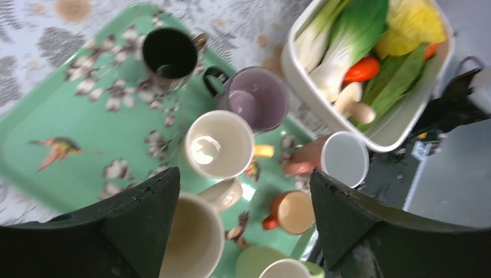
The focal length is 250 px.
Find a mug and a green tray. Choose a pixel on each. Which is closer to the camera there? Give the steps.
Mug: pixel (253, 98), depth: about 41.5 cm
Green tray: pixel (58, 115), depth: about 32.5 cm
Comparison: 32.5 < 41.5
Closer: green tray
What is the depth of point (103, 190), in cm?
33.4
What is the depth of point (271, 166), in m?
0.42
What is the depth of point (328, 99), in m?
0.41
